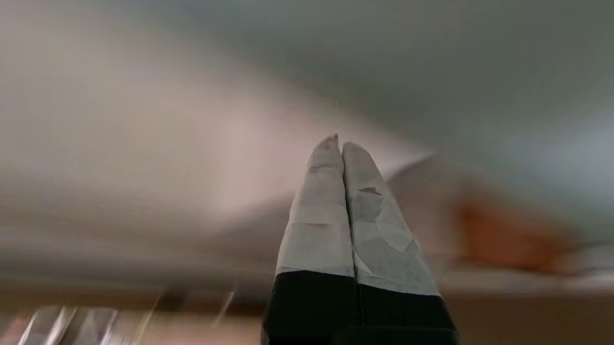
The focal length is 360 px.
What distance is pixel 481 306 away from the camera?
797mm

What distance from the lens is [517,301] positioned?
744 millimetres

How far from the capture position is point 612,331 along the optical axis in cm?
61.8

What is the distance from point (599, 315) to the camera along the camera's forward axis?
0.637 meters

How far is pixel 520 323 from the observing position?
726 millimetres

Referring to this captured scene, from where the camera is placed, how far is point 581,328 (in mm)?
651

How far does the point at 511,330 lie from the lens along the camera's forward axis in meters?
0.733

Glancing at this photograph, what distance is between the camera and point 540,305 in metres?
0.709
